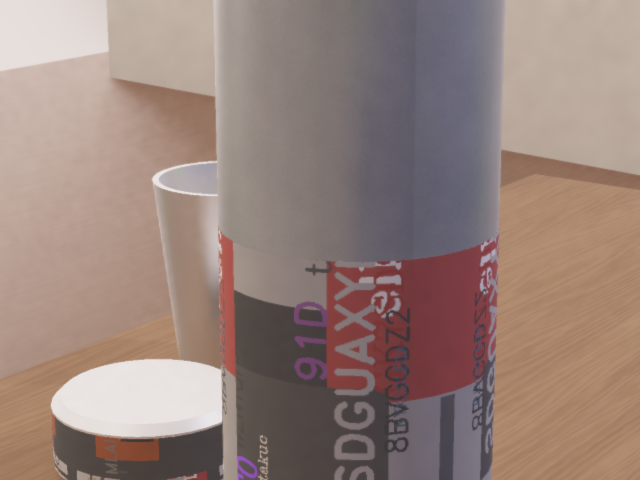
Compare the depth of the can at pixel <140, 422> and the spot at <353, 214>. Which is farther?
The can at pixel <140, 422>
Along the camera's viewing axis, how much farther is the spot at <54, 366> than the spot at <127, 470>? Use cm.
16.3 cm
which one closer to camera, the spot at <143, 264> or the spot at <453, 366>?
The spot at <453, 366>
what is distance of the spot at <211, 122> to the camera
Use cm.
521.5 cm
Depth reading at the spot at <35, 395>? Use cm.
76.6 cm
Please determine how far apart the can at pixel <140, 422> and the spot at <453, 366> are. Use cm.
21.4 cm
